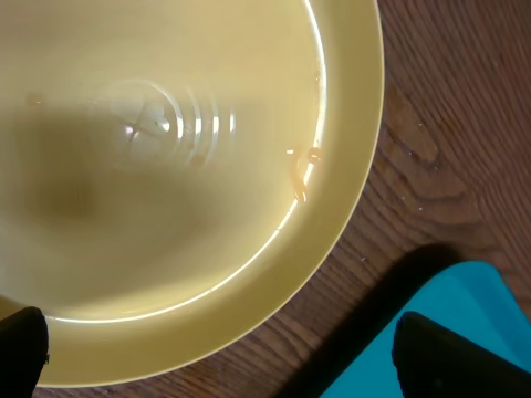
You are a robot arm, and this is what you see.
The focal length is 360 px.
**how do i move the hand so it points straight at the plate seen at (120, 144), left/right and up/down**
3.7 cm left and 3.2 cm up in the gripper frame.

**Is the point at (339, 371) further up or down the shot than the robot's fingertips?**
The point at (339, 371) is further down in the shot.

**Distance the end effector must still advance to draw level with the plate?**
It's 5.9 cm.

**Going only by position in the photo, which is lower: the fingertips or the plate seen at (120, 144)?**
The fingertips are lower in the photo.

